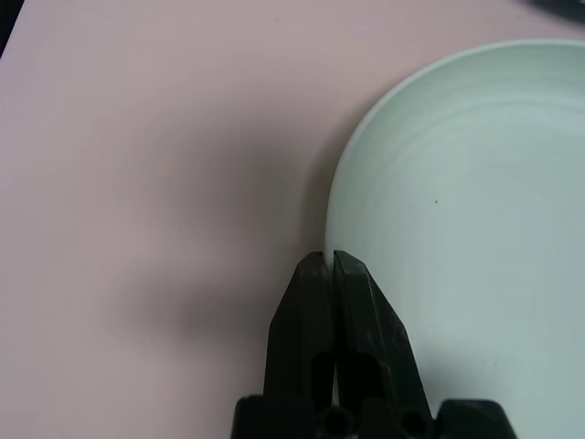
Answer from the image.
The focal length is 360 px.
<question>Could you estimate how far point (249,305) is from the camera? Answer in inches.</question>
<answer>The camera's distance to point (249,305) comes out to 5.5 inches.</answer>
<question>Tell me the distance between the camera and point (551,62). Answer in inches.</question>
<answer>The range from the camera to point (551,62) is 5.3 inches.</answer>
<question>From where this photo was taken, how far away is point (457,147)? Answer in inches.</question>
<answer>In this image, the depth of point (457,147) is roughly 5.5 inches.</answer>
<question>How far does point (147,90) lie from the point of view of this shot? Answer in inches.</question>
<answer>Point (147,90) lies at roughly 5.9 inches from the camera.</answer>
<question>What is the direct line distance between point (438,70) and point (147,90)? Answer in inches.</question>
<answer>In the real scene, point (438,70) and point (147,90) are separated by 4.6 inches, point to point.</answer>
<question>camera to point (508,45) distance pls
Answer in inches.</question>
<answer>The camera's distance to point (508,45) comes out to 5.2 inches.</answer>
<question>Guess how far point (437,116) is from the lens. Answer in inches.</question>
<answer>Relative to the camera, point (437,116) sits at a depth of 5.4 inches.</answer>
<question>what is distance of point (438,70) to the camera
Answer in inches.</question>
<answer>The camera's distance to point (438,70) comes out to 5.2 inches.</answer>
